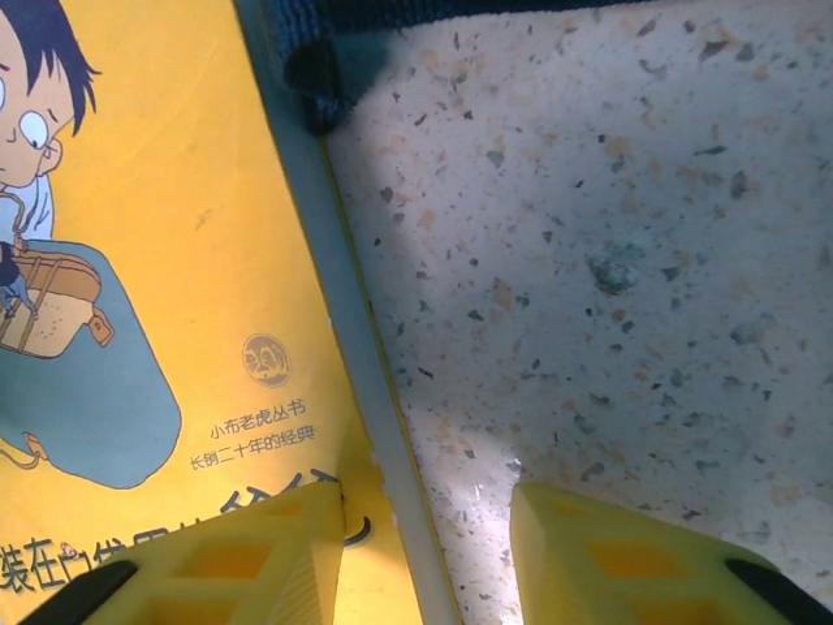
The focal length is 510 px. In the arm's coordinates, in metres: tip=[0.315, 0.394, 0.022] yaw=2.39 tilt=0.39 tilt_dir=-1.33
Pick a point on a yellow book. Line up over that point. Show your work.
Yellow book: at (143, 261)
Spot straight below the gripper: (435, 490)
Offset right in the picture ≈ -0.051 m
Offset up in the picture ≈ 0.044 m
Picture right, in the arm's axes = (cos(yaw), sin(yaw)) = (cos(2.39), sin(2.39)) = (-0.731, 0.683)
Picture up, in the arm's axes = (-sin(yaw), cos(yaw)) = (-0.683, -0.731)
Move = offset right * picture right + offset up * picture up = -0.051 * (-0.731, 0.683) + 0.044 * (-0.683, -0.731) = (0.007, -0.067) m
New position = tip + move = (0.315, 0.394) + (0.007, -0.067) = (0.322, 0.327) m
Length of the move = sqrt(0.007^2 + (-0.067)^2) = 0.067 m
Lined up before moving (within 0.02 m)? 0.067 >= 0.02, so no
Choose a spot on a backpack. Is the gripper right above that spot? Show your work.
Backpack: at (313, 65)
Spot straight below the gripper: (435, 490)
Offset right in the picture ≈ -0.018 m
Offset up in the picture ≈ 0.075 m
Picture right, in the arm's axes = (cos(yaw), sin(yaw)) = (cos(2.39), sin(2.39)) = (-0.731, 0.683)
Picture up, in the arm's axes = (-sin(yaw), cos(yaw)) = (-0.683, -0.731)
Move = offset right * picture right + offset up * picture up = -0.018 * (-0.731, 0.683) + 0.075 * (-0.683, -0.731) = (-0.038, -0.067) m
New position = tip + move = (0.315, 0.394) + (-0.038, -0.067) = (0.277, 0.327) m
Length of the move = sqrt((-0.038)^2 + (-0.067)^2) = 0.077 m
Lined up (within 0.02 m)? 0.077 >= 0.02, so no
